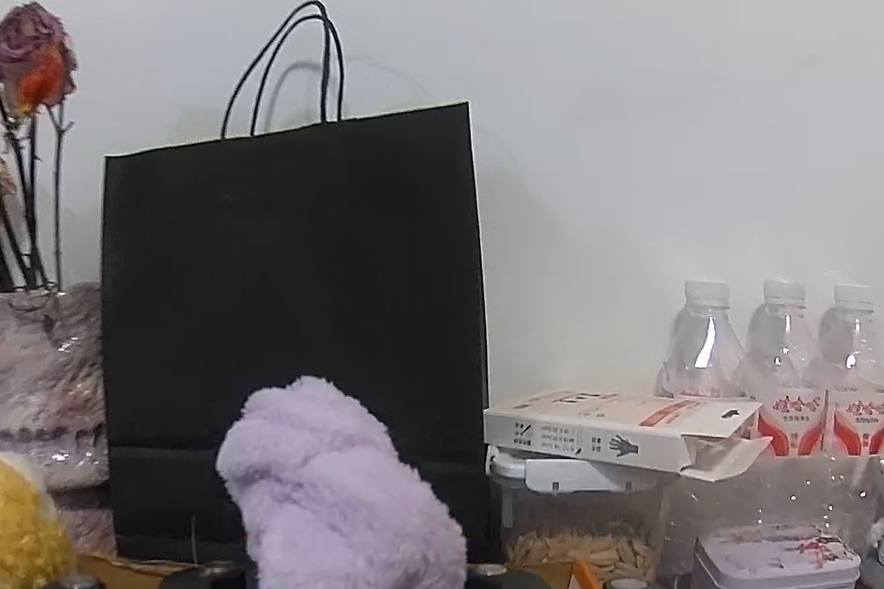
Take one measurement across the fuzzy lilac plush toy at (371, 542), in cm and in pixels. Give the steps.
Real size ≈ 3.4 cm
Endpoints: (251, 559), (462, 530)
Size in the image = √((462 − 251)² + (559 − 530)²) = 213 px
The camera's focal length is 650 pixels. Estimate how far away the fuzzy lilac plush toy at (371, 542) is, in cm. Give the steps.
Depth = focal length × real size / size in the image = 650 × 3.4 / 213 = 10.4 cm
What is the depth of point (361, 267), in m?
0.359
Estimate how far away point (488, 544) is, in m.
0.364
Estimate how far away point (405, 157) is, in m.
0.338
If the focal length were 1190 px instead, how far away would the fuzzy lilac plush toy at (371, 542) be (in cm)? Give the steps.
Depth = focal length × real size / size in the image = 1190 × 3.4 / 213 = 19.0 cm
